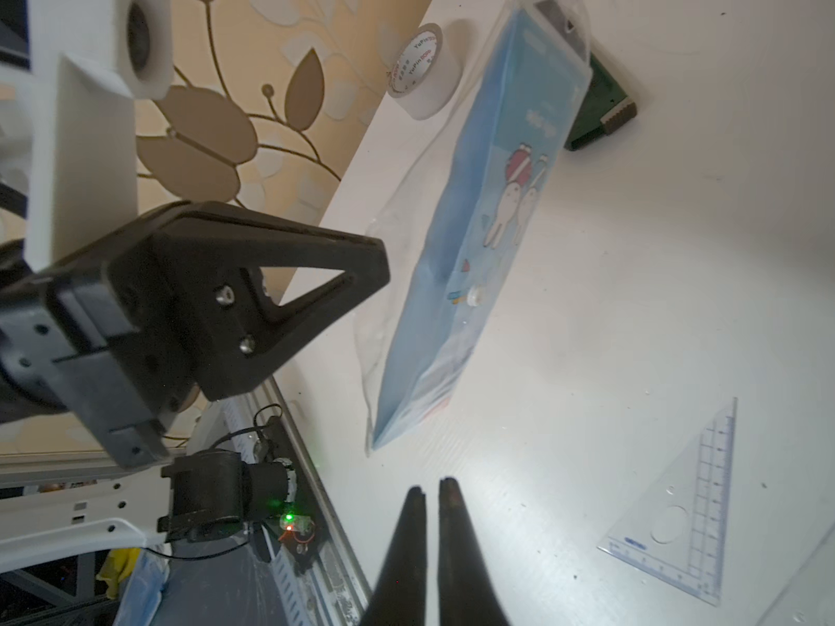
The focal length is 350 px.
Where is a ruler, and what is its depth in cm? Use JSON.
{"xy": [668, 538], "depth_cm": 23.0}
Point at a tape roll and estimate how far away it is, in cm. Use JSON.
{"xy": [424, 76], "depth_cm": 43.2}
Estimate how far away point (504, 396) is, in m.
0.321
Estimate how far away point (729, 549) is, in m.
0.212
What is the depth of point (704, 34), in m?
0.282
